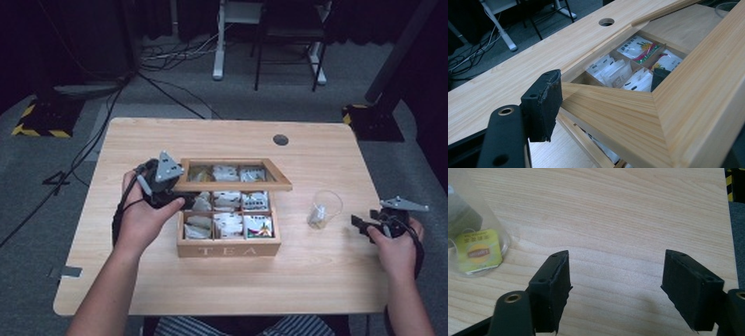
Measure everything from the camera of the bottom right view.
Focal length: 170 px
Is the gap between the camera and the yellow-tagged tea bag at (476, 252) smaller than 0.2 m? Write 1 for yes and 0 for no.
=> 1
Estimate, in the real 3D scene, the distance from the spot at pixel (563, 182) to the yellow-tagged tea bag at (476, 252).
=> 0.104 m
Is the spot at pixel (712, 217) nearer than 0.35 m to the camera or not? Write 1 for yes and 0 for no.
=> 1
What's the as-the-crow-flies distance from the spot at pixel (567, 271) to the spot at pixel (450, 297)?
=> 0.096 m
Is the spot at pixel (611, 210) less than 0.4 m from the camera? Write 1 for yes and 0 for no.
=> 1
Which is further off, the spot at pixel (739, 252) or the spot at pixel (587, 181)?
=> the spot at pixel (739, 252)
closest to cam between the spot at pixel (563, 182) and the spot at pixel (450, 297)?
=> the spot at pixel (450, 297)
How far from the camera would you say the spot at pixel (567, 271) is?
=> 0.093 m
